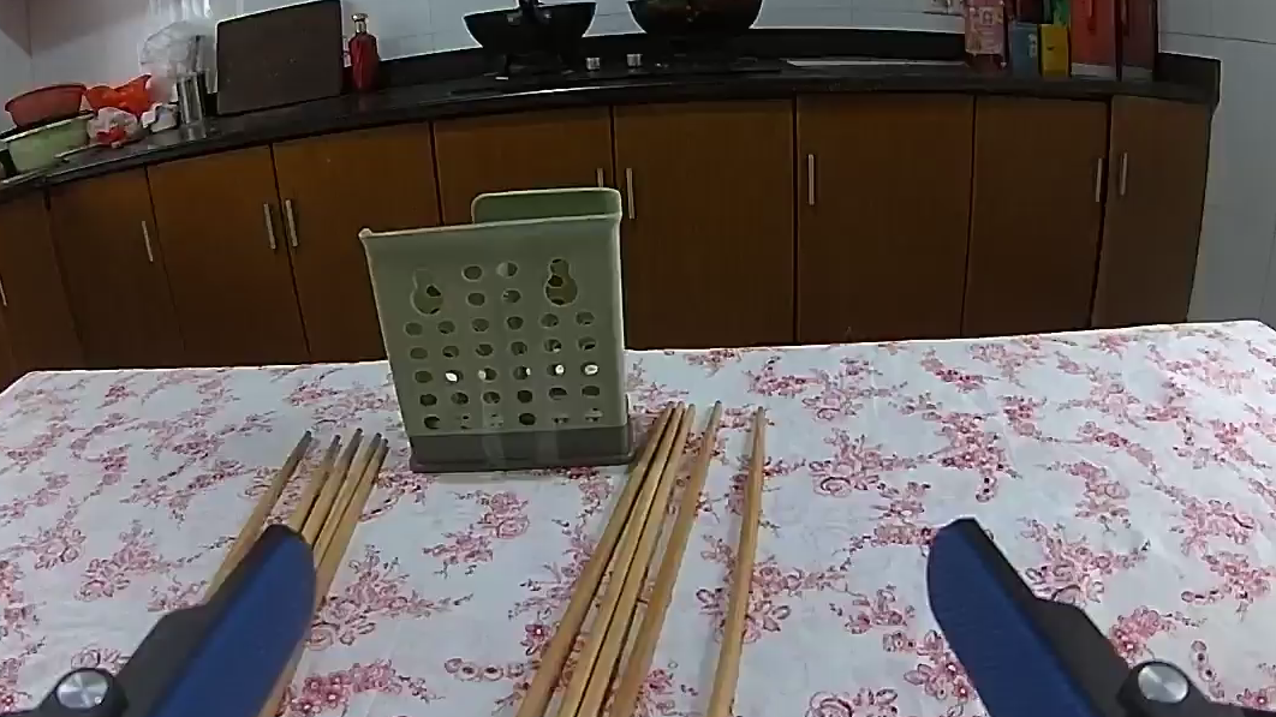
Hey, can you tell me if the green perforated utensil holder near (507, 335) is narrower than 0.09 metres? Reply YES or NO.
NO
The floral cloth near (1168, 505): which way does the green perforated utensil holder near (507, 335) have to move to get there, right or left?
right
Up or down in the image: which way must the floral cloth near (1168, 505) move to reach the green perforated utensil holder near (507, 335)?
up
